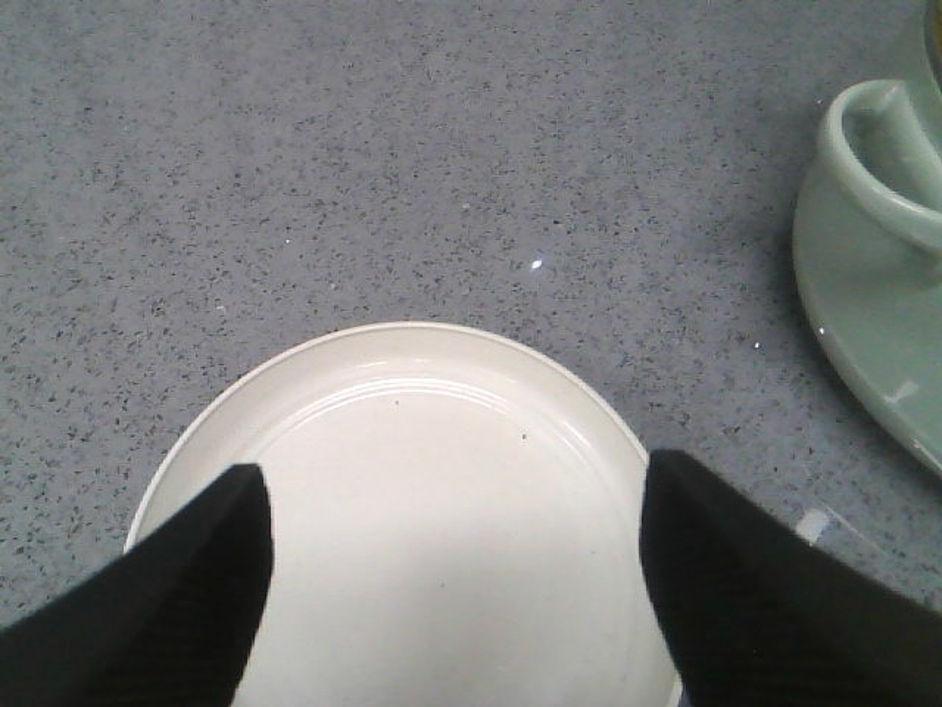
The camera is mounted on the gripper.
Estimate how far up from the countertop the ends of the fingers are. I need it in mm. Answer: roughly 167 millimetres
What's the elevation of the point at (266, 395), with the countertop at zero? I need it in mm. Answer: roughly 22 millimetres
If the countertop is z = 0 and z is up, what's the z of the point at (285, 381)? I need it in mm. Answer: roughly 22 millimetres
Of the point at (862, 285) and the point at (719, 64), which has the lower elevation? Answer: the point at (719, 64)
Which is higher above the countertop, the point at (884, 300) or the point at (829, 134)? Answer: the point at (829, 134)
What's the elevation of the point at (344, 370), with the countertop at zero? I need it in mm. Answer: roughly 18 millimetres
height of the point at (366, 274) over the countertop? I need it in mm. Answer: roughly 0 millimetres
